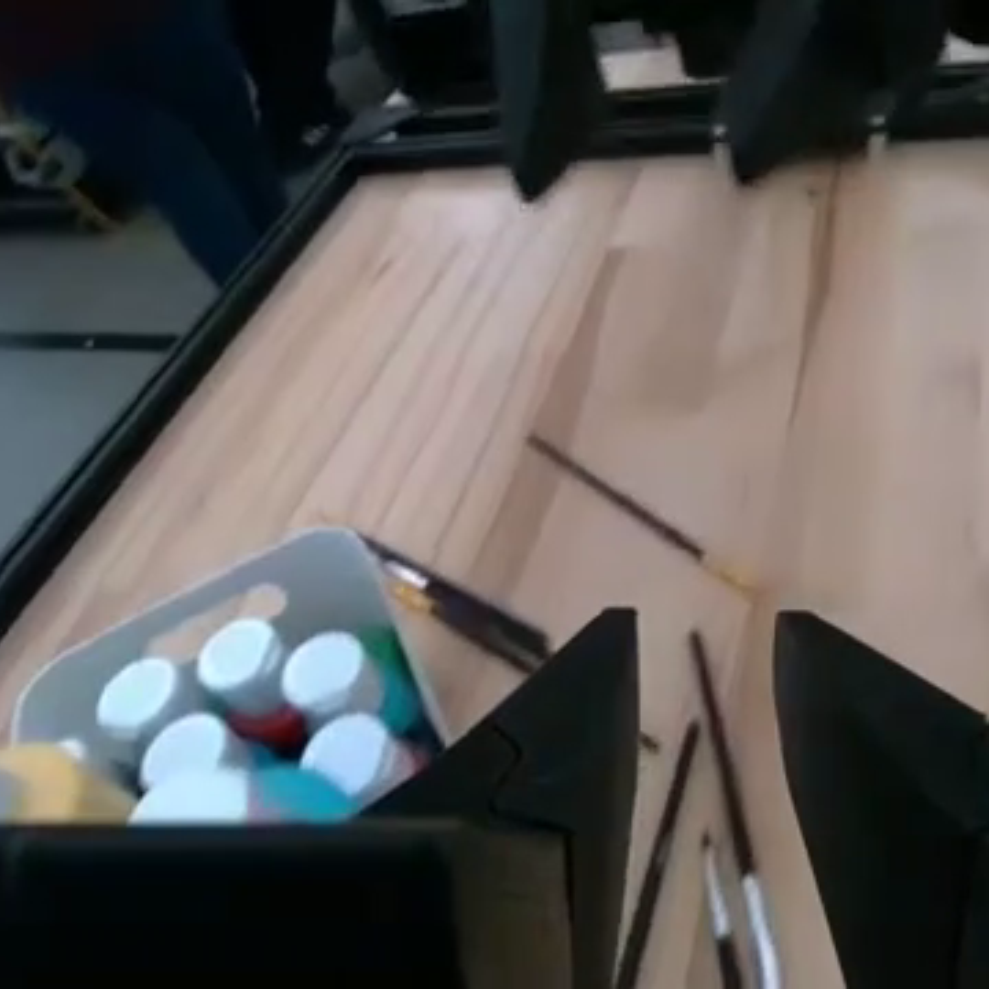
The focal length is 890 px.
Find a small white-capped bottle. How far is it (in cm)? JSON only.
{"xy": [196, 745], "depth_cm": 26.9}
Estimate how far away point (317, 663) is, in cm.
28.1
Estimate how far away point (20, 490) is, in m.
1.964
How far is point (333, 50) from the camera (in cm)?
290.5
